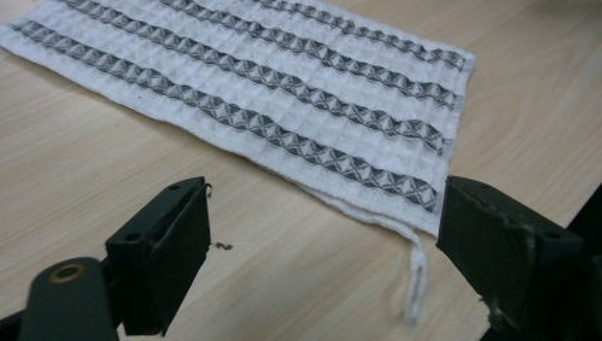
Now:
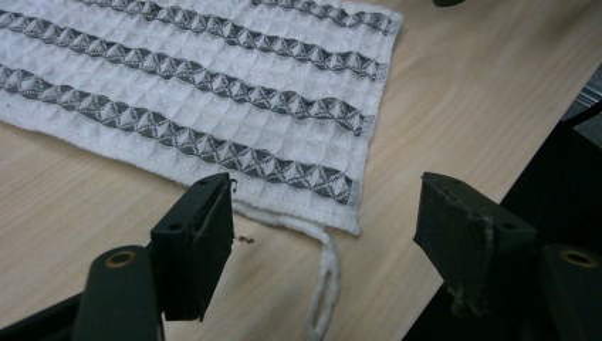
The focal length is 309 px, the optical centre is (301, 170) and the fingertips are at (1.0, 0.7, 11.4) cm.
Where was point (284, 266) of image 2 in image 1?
[378, 259]
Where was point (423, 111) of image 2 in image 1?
[494, 140]
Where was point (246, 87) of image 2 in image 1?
[340, 103]
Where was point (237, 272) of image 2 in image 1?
[338, 260]
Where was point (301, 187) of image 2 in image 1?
[394, 192]
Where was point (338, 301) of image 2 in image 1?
[427, 294]
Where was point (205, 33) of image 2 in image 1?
[303, 53]
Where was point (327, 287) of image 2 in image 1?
[418, 281]
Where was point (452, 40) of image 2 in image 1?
[516, 82]
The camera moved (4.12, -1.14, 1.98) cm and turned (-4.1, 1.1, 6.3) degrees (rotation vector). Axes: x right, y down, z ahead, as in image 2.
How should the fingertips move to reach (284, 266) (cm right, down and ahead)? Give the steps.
In image 1: (378, 259)
Lens distortion: small
Corrected for the turn = (378, 259) rotated by (4.1, -1.1, -6.3) degrees = (378, 227)
Parallax in x = 378 - 284 = 94 px
Pixels from centre = 378 - 301 = 77 px
Depth = (focal length * move right - pixels from centre * move ahead) / parallax = (309 * 4.12 - 77 * 1.98) / 94 = (1273.08 - 152.46) / 94 = 1120.62 / 94 = 11.9 cm
Right of the camera = (x - centre x) * depth / focal length = (284 - 301) * 11.9 / 309 = -0.7 cm
Down from the camera = (y - centre y) * depth / focal length = (266 - 170) * 11.9 / 309 = 3.7 cm
Offset = (right, down, depth) - fingertips = (-0.7, 3.7, 11.9) - (1.0, 0.7, 11.4) = (-1.7, 3.0, 0.5) cm
Is that point where the fingertips would close? no
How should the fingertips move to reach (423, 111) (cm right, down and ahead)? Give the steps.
In image 1: (494, 140)
Lens distortion: small
Corrected for the turn = (494, 140) rotated by (4.1, -1.1, -6.3) degrees = (482, 97)
Parallax in x = 482 - 423 = 59 px
Pixels from centre = 482 - 301 = 181 px
Depth = (focal length * move right - pixels from centre * move ahead) / parallax = (309 * 4.12 - 181 * 1.98) / 59 = (1273.08 - 358.38) / 59 = 914.7 / 59 = 15.5 cm
Right of the camera = (x - centre x) * depth / focal length = (423 - 301) * 15.5 / 309 = 6.1 cm
Down from the camera = (y - centre y) * depth / focal length = (111 - 170) * 15.5 / 309 = -3.0 cm
Offset = (right, down, depth) - fingertips = (6.1, -3.0, 15.5) - (1.0, 0.7, 11.4) = (5.1, -3.7, 4.1) cm
Is that point where the fingertips would close? no
